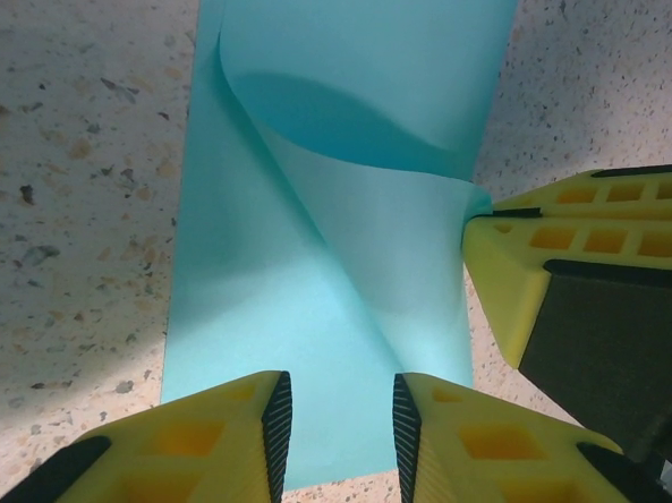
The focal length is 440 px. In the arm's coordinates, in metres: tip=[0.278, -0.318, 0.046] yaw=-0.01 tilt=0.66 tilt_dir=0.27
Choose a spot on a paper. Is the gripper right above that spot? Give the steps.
Paper: at (314, 299)
Spot straight below the gripper: (267, 325)
Error right in the image: about 0.015 m
Error up in the image: about 0.004 m
Image right, in the arm's axes = (cos(yaw), sin(yaw)) = (cos(-0.01), sin(-0.01)) = (1.000, -0.010)
Image up, in the arm's axes = (-sin(yaw), cos(yaw)) = (0.010, 1.000)
Move = error right * image right + error up * image up = 0.015 * (1.000, -0.010) + 0.004 * (0.010, 1.000) = (0.015, 0.004) m
New position = tip + move = (0.278, -0.318) + (0.015, 0.004) = (0.293, -0.314) m
Distance to move = sqrt(0.015^2 + 0.004^2) = 0.016 m
Lined up (within 0.02 m)? 0.016 < 0.02, so yes
